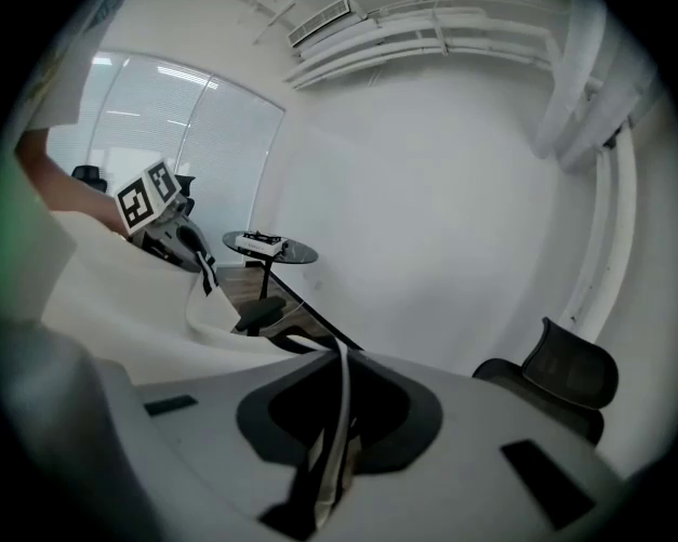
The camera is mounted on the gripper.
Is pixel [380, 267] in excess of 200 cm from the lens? Nope
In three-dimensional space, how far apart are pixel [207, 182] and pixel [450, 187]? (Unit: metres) 2.546 m
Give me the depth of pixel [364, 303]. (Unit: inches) 55.2 in
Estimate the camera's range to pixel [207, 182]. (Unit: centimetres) 155.1 cm
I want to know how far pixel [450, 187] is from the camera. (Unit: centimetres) 92.6 cm
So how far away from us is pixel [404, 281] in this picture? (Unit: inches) 46.3 in
